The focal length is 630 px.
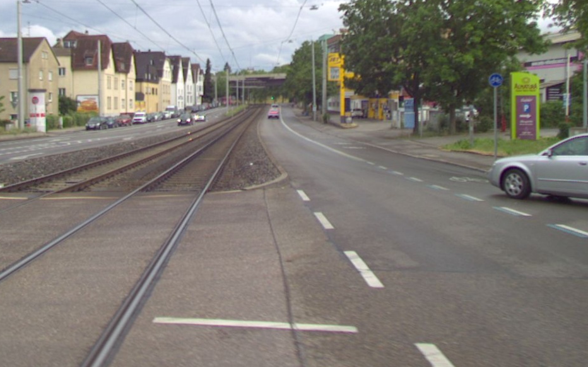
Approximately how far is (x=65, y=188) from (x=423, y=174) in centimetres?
962

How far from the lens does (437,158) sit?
25.5m

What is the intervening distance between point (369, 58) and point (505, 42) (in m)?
8.66

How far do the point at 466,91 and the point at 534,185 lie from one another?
31.4 m

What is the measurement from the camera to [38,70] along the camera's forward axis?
246ft

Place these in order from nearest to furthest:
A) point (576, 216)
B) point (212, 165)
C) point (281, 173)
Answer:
1. point (576, 216)
2. point (281, 173)
3. point (212, 165)

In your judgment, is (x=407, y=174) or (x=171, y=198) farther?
(x=407, y=174)

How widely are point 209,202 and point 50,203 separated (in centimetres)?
272

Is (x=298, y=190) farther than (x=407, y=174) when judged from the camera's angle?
No

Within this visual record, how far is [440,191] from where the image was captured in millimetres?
13607

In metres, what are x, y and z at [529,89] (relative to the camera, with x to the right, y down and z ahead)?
(11.98, -4.74, 33.51)

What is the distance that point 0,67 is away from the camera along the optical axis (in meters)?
71.6

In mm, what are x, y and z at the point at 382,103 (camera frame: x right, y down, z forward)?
(10900, -9802, 79258)

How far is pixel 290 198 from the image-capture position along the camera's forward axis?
11.3 metres

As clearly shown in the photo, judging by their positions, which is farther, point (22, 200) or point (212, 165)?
point (212, 165)

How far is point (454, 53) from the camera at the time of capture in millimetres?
38636

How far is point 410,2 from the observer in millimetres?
42037

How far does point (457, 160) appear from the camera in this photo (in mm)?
23680

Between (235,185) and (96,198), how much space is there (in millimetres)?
3385

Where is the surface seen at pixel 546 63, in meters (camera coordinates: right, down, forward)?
(31.74, -15.02, 82.59)

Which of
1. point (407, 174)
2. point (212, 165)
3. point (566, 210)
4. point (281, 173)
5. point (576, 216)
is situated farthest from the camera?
point (212, 165)

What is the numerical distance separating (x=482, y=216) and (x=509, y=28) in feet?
106

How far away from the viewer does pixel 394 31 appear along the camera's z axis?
149ft
